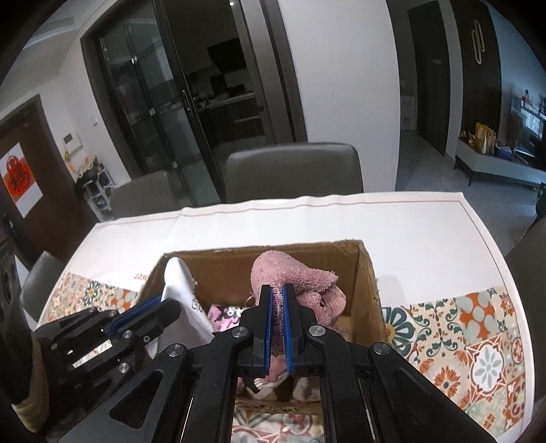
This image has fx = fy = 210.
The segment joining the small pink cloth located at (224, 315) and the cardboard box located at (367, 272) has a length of 8.1in.
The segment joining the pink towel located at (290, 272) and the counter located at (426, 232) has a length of 14.4in.
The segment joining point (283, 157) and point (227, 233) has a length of 9.3in.
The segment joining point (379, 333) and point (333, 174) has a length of 16.8in.
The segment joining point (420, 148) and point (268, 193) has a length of 103.9in.
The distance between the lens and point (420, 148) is 82.3in.
